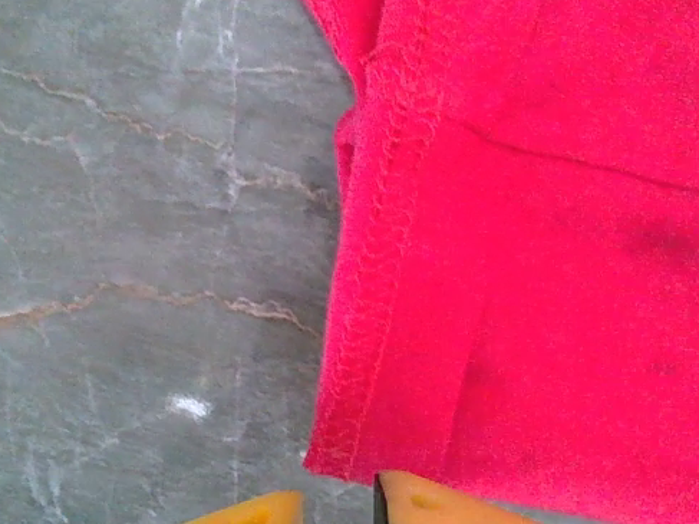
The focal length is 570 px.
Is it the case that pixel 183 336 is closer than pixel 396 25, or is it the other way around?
pixel 396 25

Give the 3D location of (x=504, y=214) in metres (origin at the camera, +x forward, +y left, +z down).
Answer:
(0.107, -0.029, -0.009)

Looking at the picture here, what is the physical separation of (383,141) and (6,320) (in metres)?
0.09

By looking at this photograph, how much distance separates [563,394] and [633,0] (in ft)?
0.24

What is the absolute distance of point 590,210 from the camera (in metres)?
0.11

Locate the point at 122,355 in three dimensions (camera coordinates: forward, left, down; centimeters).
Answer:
(12.1, 5.0, 2.1)

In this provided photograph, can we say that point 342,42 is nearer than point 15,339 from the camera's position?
Yes

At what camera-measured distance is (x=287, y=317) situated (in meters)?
0.12

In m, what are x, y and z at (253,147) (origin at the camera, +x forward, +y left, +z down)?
(0.115, 0.019, -0.023)

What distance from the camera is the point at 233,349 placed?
0.12m

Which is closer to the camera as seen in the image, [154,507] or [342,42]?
[342,42]

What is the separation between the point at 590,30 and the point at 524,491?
0.09 metres

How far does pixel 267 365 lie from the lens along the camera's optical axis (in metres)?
0.12

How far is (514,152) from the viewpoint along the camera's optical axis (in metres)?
0.11

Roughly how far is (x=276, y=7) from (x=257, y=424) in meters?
0.09

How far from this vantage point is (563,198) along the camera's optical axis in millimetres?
109

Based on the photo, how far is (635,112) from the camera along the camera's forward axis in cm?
10.5

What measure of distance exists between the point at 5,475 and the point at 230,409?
5.8 centimetres

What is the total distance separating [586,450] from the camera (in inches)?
4.38

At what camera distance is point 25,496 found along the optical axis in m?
0.13

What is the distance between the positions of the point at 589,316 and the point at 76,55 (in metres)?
0.12
